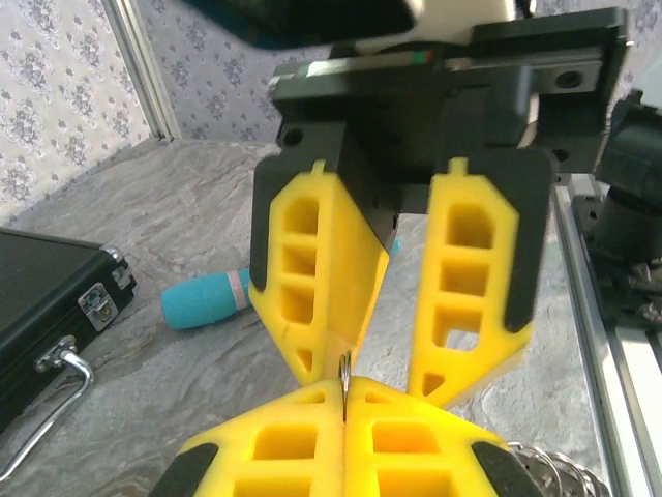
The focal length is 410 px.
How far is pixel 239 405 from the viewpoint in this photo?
311 mm

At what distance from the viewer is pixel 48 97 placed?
62.6 cm

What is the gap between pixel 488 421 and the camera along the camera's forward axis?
28.3cm

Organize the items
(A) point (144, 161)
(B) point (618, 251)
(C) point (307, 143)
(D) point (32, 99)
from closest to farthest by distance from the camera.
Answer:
(C) point (307, 143)
(B) point (618, 251)
(D) point (32, 99)
(A) point (144, 161)

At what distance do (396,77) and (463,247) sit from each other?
0.047 meters

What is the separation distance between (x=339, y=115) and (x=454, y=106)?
33 mm

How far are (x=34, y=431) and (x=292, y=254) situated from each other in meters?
0.323

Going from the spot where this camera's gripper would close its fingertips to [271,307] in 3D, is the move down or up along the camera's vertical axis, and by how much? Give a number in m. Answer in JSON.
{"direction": "up", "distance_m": 0.019}

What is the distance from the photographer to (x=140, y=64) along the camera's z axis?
0.764 metres

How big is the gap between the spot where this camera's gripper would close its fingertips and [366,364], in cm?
24.5

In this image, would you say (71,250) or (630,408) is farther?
(71,250)

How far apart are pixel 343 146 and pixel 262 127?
0.739 meters

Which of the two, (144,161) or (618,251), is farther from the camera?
(144,161)

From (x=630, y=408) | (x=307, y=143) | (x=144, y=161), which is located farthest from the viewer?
(x=144, y=161)

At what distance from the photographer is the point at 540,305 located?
362 mm

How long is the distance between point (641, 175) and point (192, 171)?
1.906 ft

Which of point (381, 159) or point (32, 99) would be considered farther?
point (32, 99)

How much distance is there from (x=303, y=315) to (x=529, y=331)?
0.059 m

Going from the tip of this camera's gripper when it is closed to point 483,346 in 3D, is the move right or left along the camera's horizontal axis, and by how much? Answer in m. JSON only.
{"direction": "right", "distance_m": 0.031}

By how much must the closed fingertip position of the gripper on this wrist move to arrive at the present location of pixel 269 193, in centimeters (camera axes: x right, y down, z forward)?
(-2.0, -5.1, 2.0)

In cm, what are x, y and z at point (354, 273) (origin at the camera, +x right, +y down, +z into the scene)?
(0.5, 0.7, 12.2)

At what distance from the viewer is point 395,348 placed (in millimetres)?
341

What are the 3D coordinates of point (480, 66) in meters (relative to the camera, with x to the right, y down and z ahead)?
(0.035, -0.044, 0.097)

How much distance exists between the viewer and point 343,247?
0.114 m

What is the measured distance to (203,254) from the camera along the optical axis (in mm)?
470

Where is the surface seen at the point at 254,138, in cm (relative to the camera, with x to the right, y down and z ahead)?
(-16.4, -22.4, 82.1)

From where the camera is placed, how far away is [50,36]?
2.039ft
